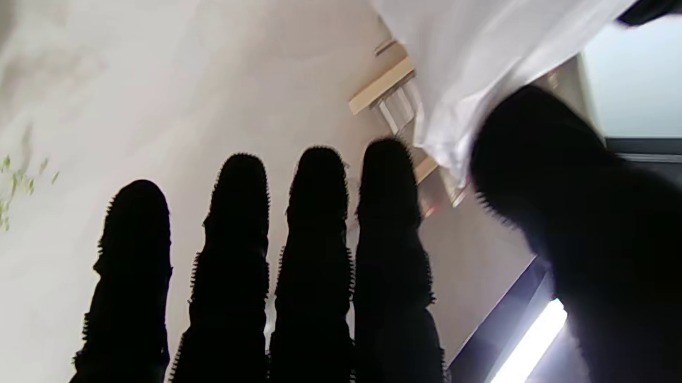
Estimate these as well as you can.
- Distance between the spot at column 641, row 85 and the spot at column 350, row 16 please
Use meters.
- A straight line from the spot at column 641, row 85 to the spot at column 350, row 16 would be 2.35 m long.
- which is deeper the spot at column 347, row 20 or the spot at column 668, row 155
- Of the spot at column 347, row 20 and the spot at column 668, row 155, the camera is farther from the spot at column 668, row 155.
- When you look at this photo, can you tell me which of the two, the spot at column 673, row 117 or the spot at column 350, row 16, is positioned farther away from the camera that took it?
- Between the spot at column 673, row 117 and the spot at column 350, row 16, the one lying at greater depth is the spot at column 673, row 117.
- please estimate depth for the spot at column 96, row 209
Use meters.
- The estimated depth of the spot at column 96, row 209 from the camera is 0.54 m.
